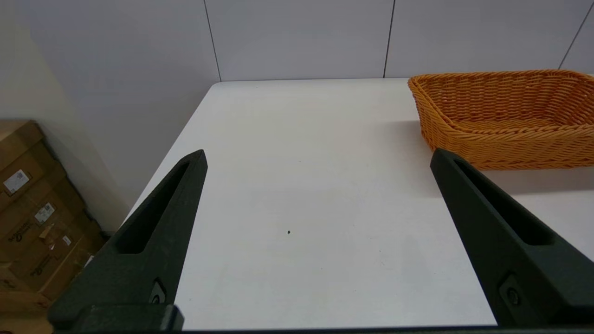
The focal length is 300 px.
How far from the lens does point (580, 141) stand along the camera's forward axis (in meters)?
0.391

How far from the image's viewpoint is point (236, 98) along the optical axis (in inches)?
25.40

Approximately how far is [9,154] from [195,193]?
0.883 meters

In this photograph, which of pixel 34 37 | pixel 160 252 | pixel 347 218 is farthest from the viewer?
pixel 34 37

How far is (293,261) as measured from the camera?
335 mm

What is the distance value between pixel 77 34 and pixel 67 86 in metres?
0.137

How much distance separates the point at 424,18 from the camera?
0.625 metres

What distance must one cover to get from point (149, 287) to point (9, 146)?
2.981ft

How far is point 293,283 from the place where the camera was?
0.313 metres

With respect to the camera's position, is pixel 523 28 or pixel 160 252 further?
pixel 523 28

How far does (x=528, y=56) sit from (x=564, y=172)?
0.378 m

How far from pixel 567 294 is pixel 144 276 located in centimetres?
9.2

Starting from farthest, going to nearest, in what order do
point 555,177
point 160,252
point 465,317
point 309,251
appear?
point 555,177, point 309,251, point 465,317, point 160,252

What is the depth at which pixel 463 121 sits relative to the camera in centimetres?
54.3

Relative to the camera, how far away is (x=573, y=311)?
0.201ft

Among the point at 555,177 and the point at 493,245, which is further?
the point at 555,177

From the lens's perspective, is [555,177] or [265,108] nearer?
[555,177]

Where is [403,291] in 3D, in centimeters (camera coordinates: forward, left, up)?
(30.5, -10.4, -12.3)

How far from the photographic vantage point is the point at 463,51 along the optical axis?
671 millimetres

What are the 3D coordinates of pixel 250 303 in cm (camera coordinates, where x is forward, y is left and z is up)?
(29.8, 5.1, -13.2)

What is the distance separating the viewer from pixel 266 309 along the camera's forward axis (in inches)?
11.52

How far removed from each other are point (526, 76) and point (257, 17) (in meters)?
0.511

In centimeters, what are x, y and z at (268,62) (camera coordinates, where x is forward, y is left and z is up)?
(68.3, 7.6, 24.8)
